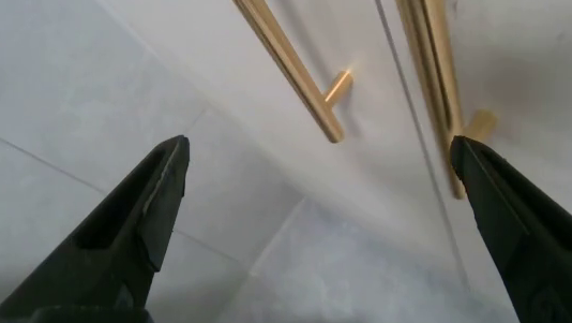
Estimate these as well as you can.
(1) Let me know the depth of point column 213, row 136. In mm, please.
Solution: Depth: 615 millimetres.
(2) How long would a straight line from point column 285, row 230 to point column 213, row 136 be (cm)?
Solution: About 33.5 centimetres.
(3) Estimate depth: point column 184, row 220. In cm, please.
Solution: Estimated at 64.3 centimetres.
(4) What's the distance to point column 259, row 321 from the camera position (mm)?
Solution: Its depth is about 812 millimetres.
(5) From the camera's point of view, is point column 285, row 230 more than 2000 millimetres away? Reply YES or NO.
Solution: NO.
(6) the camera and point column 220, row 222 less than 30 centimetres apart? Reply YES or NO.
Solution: NO.
